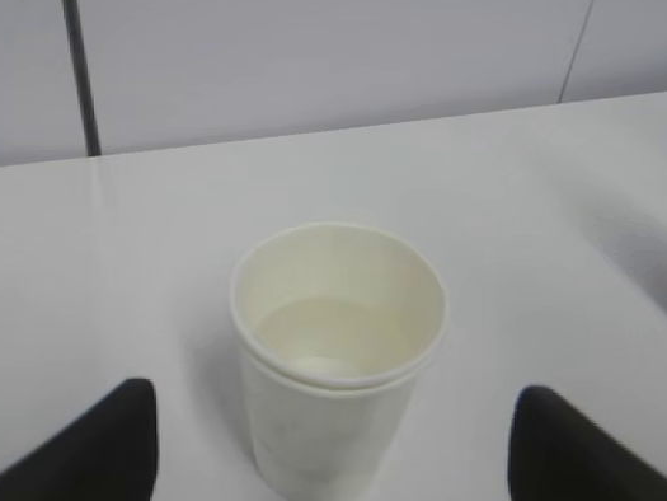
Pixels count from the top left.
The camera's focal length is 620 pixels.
[request] Where in the image do you see the cup, and how far from the camera (in inches)? (Use 'absent' if it's out of view.)
[reply] column 337, row 357, 10.8 in
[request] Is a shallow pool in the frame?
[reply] No
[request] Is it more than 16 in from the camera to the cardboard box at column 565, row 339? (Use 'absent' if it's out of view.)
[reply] absent
